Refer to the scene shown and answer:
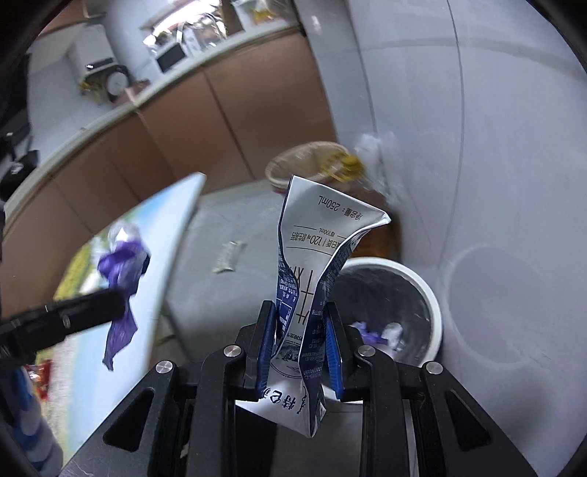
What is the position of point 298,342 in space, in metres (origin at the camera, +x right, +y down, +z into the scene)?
(0.000, 0.046, 0.107)

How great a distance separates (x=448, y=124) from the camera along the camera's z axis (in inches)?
6.88

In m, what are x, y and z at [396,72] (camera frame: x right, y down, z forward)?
(0.166, -0.302, 0.269)

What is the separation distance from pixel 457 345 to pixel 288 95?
0.961 m

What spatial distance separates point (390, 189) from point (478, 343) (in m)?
0.569

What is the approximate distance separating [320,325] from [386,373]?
0.052 meters

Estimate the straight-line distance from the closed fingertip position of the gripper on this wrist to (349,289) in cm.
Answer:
31.2

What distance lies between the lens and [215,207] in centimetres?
125.0

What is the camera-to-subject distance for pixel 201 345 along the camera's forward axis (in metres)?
0.669

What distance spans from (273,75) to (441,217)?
83.3 centimetres

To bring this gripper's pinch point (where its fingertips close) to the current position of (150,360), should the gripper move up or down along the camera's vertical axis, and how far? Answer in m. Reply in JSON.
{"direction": "down", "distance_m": 0.062}

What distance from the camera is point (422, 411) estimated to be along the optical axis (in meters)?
0.053

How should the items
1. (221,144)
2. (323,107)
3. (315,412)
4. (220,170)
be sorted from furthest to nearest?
(220,170)
(221,144)
(323,107)
(315,412)

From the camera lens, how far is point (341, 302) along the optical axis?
0.443 metres

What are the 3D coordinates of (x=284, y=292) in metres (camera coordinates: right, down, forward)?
(-0.007, 0.021, 0.109)

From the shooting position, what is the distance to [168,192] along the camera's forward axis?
0.391 m

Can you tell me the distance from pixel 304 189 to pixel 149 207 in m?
0.426

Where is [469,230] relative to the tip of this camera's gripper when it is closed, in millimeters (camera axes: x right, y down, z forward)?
(175, -56, 56)

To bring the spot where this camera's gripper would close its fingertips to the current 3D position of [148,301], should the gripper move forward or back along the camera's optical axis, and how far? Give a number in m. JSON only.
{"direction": "forward", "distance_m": 0.074}

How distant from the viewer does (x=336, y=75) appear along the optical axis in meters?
0.554

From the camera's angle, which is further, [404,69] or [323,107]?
[323,107]

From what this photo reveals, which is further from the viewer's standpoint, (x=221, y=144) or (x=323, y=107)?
(x=221, y=144)

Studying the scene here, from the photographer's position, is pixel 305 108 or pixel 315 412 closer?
pixel 315 412

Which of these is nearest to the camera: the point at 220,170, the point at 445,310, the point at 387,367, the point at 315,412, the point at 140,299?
the point at 387,367

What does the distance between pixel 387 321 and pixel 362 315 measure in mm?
58

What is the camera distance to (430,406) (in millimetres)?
49

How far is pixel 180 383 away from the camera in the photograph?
0.198 feet
